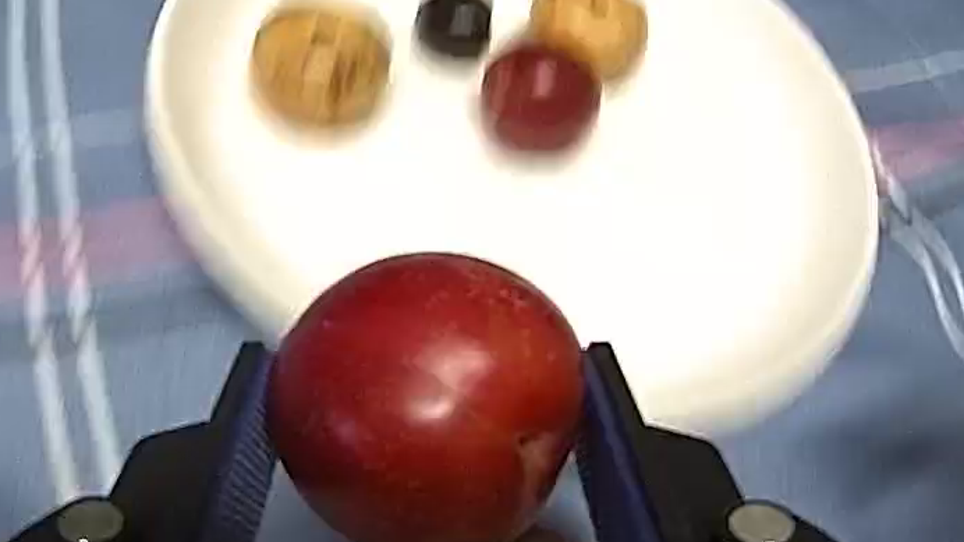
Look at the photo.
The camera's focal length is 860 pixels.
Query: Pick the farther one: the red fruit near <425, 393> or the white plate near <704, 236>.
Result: white plate
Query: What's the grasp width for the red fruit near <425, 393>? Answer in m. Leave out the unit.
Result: 0.039
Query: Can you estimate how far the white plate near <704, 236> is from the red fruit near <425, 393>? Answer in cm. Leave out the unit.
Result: 21.4
